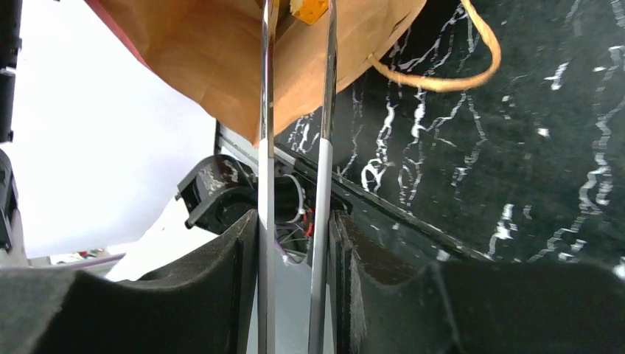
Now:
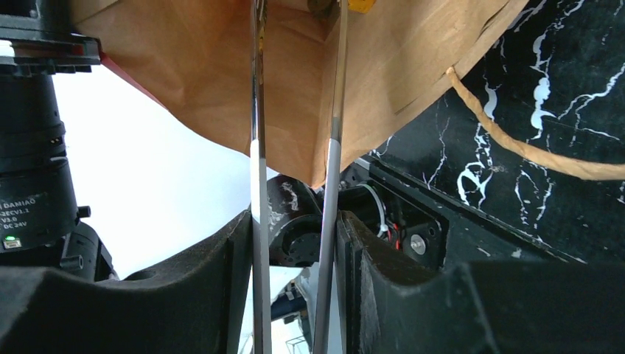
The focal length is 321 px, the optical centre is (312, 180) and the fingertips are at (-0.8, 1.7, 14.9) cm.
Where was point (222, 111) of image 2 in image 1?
[183, 71]
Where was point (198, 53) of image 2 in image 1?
[164, 22]
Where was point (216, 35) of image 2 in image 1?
[179, 16]
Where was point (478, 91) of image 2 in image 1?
[382, 108]
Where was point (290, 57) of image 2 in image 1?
[238, 46]
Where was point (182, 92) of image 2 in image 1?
[147, 48]
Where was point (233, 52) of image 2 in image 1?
[190, 33]
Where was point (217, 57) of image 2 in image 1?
[177, 33]
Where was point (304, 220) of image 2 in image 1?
[240, 192]
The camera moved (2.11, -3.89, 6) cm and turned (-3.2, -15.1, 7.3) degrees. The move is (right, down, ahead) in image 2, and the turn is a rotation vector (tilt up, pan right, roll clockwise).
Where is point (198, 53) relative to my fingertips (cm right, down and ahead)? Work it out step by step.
Match in image 1: (164, 22)
Lens distortion: small
With the camera's turn undone = (164, 22) rotated by (3.2, 15.1, -7.3) degrees = (237, 28)
Disparity in x = 237 - 198 = 39 px
Pixels from centre = 237 - 312 = -75 px
Depth = (focal length * move right - pixels from centre * move ahead) / disparity = (321 * 2.11 - (-75) * 6) / 39 = (677.31 - (-450)) / 39 = 1127.31 / 39 = 28.9 cm
Right of the camera: about -10.4 cm
Down from the camera: about -11.6 cm
Offset = (right, down, depth) - fingertips = (-10.4, -11.6, 28.9) - (-0.8, 1.7, 14.9) = (-9.6, -13.3, 14.0) cm
Between the fingers? no
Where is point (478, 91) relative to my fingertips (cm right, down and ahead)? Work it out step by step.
Match in image 1: (382, 108)
Lens distortion: small
With the camera's turn undone = (382, 108) rotated by (3.2, 15.1, -7.3) degrees = (468, 66)
Disparity in y = 66 - 91 = -25 px
Pixels from centre = 66 - 180 = -114 px
Depth = (focal length * move down - pixels from centre * move ahead) / disparity = (321 * (-3.89) - (-114) * 6) / (-25) = (-1248.69 - (-684)) / (-25) = -564.69 / (-25) = 22.6 cm
Right of the camera: about 11.8 cm
Down from the camera: about -6.4 cm
Offset = (right, down, depth) - fingertips = (11.8, -6.4, 22.6) - (-0.8, 1.7, 14.9) = (12.6, -8.1, 7.7) cm
Between the fingers? no
